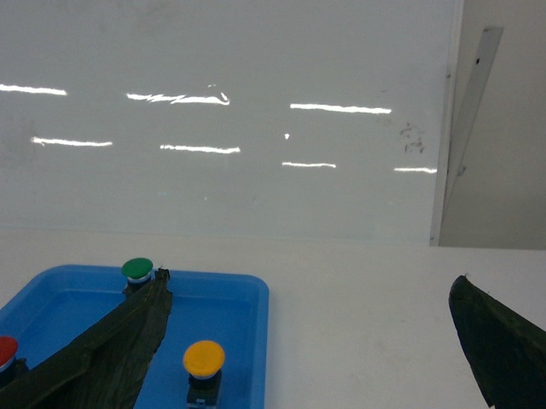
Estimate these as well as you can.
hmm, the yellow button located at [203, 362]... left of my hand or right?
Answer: left
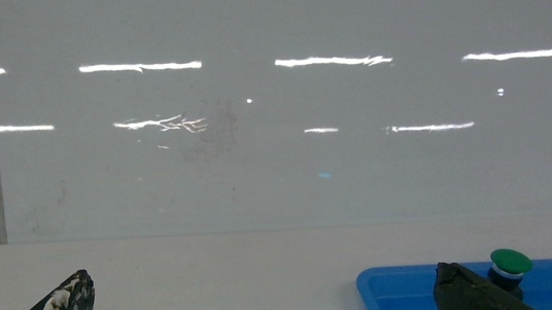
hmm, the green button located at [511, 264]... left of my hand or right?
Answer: right
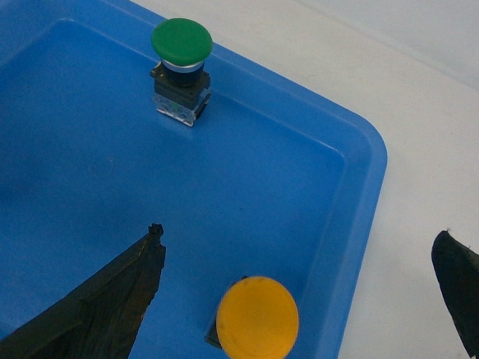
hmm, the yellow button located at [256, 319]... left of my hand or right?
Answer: left
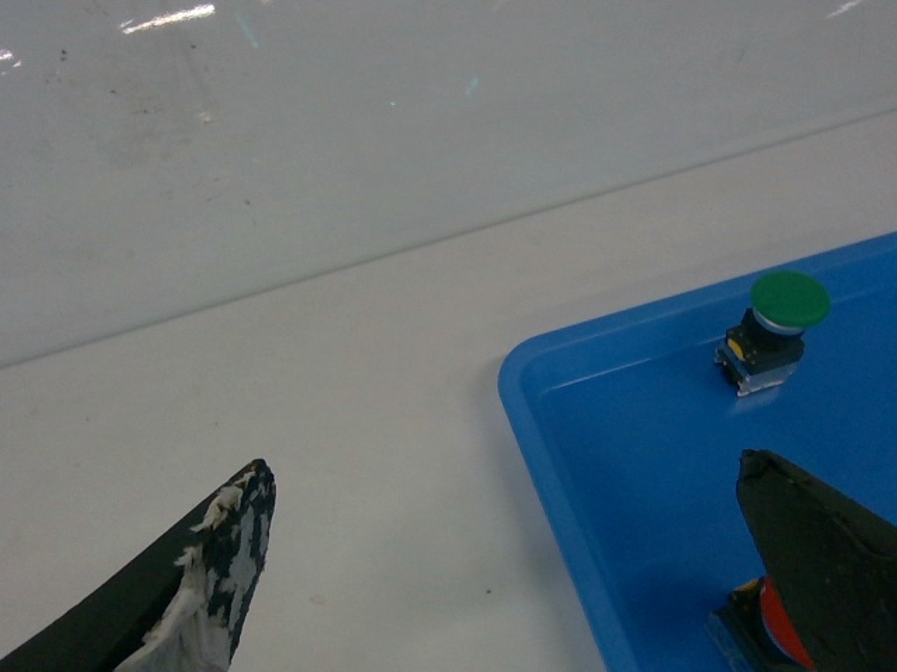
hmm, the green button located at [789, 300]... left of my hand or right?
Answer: right
